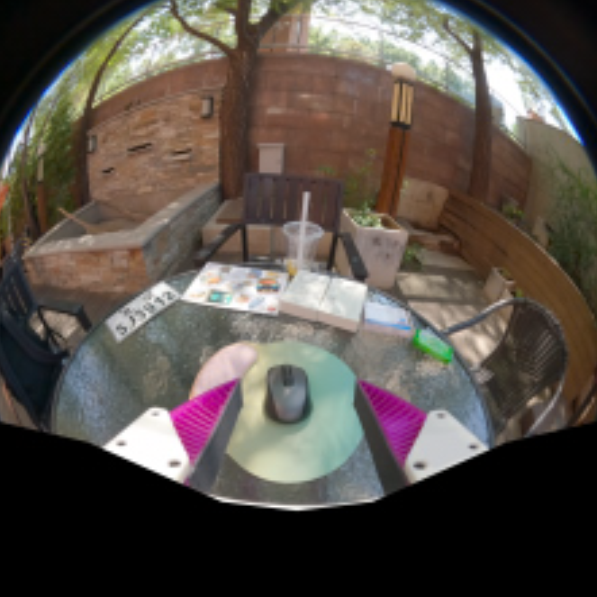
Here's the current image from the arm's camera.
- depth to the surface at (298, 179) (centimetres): 103
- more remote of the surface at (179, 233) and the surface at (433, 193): surface at (433, 193)
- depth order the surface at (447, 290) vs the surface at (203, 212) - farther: surface at (203, 212)
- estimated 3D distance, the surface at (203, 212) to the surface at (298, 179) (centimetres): 169
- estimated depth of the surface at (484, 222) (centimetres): 214
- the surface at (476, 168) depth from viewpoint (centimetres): 212
